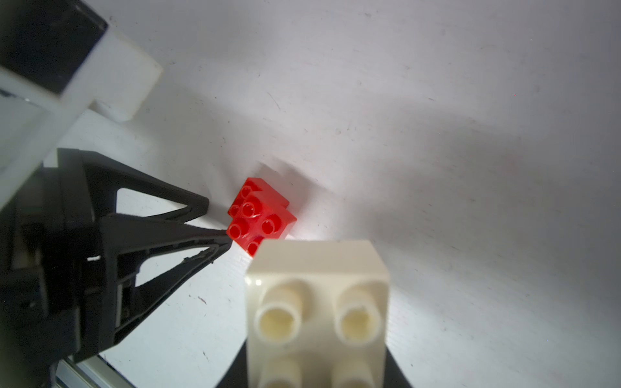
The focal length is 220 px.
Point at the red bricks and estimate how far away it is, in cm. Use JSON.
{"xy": [259, 218], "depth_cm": 14.6}
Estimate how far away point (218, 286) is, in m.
0.187
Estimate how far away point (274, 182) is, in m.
0.170
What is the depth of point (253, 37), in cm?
16.8
